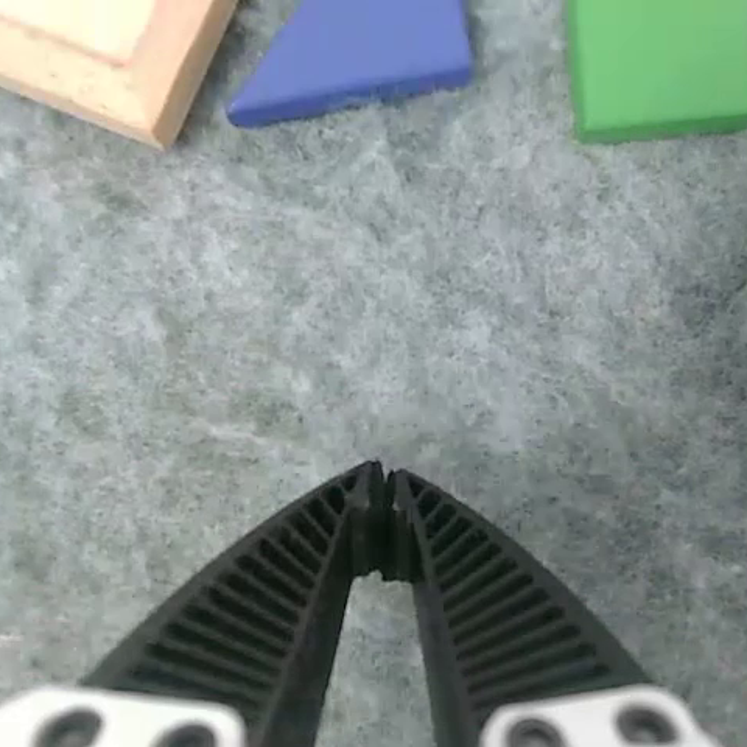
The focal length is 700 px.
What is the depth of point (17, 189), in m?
0.14
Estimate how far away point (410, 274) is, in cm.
13.9
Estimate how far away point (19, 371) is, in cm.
13.6
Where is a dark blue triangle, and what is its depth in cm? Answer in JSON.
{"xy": [360, 56], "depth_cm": 13.6}
